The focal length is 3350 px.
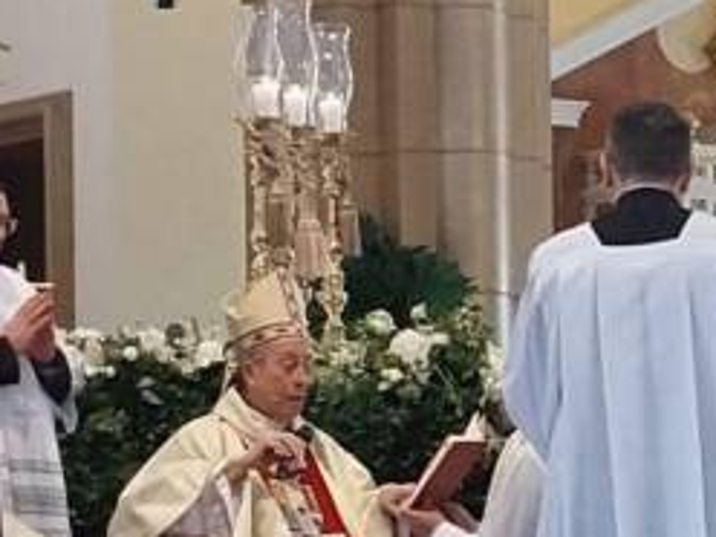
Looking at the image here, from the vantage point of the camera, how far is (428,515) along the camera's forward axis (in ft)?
29.4

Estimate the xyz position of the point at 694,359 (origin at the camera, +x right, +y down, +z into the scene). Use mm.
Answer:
(634, 171, 6305)

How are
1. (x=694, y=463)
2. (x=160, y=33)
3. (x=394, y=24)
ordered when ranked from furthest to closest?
(x=160, y=33) > (x=394, y=24) > (x=694, y=463)

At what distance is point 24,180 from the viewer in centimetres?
1610

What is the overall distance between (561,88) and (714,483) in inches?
420

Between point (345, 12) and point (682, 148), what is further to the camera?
point (345, 12)

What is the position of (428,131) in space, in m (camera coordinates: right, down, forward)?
(0.26, -0.51, 12.52)

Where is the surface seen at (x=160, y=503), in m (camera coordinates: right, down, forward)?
(-0.52, 0.61, 8.77)

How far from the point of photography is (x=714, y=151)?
1686cm

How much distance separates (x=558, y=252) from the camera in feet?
21.2

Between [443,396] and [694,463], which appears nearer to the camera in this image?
[694,463]

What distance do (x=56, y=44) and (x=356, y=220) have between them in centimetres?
480

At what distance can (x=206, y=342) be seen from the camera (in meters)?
9.69

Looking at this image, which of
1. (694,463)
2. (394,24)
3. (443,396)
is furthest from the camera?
(394,24)

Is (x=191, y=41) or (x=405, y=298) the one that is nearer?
(x=405, y=298)

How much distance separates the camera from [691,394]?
247 inches

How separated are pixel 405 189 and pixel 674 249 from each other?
614 centimetres

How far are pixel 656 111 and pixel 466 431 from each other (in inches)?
129

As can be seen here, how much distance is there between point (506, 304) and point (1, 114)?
4.41 meters

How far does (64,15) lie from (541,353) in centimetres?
957

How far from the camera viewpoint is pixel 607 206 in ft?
21.7

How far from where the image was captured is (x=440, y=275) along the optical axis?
1099 cm

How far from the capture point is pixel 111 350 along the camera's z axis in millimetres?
9596
